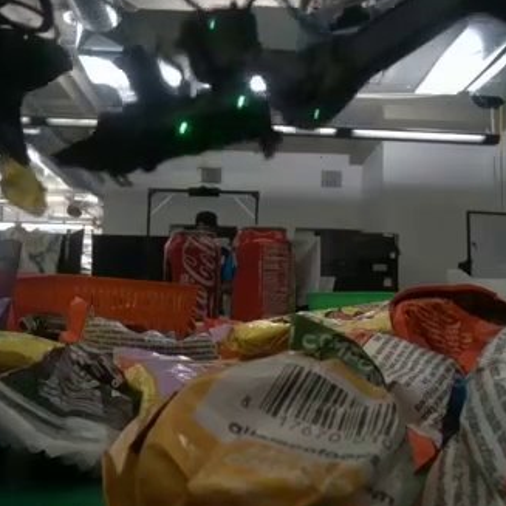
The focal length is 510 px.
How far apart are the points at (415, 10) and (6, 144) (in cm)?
41.1
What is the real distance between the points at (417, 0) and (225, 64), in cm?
18.1
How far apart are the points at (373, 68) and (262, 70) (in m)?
0.106
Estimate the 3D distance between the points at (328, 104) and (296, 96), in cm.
3.6
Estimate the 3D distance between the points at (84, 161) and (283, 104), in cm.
19.9
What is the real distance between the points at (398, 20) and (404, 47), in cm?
2.4
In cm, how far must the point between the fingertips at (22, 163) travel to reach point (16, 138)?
3.1
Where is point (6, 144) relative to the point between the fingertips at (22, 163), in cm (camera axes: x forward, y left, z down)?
-3.1, 0.2, -1.3
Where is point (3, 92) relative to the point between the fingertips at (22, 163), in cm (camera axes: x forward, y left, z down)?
-6.1, -0.9, -5.6
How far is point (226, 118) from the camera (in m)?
0.476
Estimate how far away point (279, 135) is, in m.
0.489
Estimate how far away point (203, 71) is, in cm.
50.1
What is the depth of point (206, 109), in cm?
47.6
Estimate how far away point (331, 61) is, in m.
0.450
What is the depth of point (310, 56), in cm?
45.5
